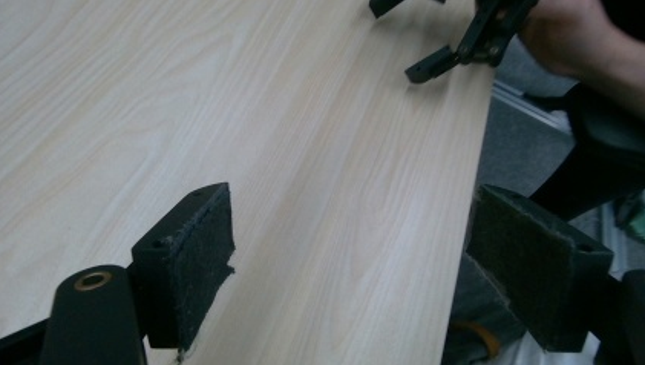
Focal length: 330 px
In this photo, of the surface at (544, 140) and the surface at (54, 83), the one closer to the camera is the surface at (54, 83).
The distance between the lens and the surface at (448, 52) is 268 mm.
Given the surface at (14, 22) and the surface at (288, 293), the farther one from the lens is the surface at (14, 22).
